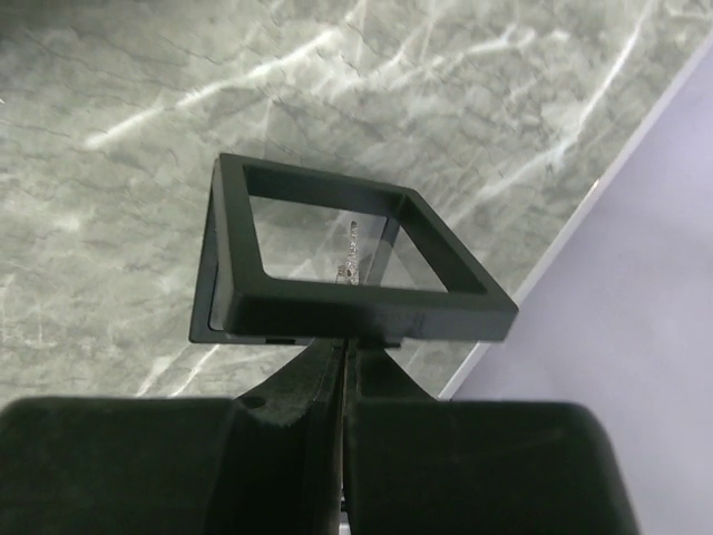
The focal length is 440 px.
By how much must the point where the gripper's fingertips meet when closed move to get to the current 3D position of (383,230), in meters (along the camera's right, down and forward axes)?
(0.012, -0.032, 0.019)

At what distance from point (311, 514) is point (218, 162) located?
0.098 m

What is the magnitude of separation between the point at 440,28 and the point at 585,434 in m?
0.146

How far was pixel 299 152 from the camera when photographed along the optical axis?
0.151 m

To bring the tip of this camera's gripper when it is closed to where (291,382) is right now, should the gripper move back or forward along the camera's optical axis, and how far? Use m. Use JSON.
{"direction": "back", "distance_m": 0.064}

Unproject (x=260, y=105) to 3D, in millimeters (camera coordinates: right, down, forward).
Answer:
(-33, -51, 139)

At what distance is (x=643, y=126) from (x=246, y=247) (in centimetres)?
19.3

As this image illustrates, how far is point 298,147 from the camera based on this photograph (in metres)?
0.150

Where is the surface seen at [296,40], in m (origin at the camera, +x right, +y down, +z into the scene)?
(-0.021, -0.069, 0.133)

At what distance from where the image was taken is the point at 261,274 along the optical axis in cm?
8.5

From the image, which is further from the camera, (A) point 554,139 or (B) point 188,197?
(A) point 554,139

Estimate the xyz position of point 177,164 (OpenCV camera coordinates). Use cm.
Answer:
(-6.0, -3.2, 14.0)

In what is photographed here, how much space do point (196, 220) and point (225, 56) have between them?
2.12 inches

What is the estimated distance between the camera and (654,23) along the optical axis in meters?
0.172

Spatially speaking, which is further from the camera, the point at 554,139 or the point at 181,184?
the point at 554,139

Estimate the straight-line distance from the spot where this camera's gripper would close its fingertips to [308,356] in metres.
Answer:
0.048

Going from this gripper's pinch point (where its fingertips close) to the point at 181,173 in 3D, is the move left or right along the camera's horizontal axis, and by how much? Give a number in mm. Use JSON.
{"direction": "left", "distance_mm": 54}

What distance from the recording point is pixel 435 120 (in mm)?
161

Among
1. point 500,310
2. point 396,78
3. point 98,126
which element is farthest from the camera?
point 396,78

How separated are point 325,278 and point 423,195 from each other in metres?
0.052

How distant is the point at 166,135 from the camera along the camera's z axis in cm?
13.5

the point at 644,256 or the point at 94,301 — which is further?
the point at 644,256

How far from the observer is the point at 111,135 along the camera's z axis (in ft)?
0.425

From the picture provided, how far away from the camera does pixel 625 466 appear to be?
0.206 metres

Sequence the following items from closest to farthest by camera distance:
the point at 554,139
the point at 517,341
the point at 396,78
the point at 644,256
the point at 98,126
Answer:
the point at 98,126 < the point at 396,78 < the point at 554,139 < the point at 644,256 < the point at 517,341

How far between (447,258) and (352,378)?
0.167ft

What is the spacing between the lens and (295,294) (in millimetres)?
84
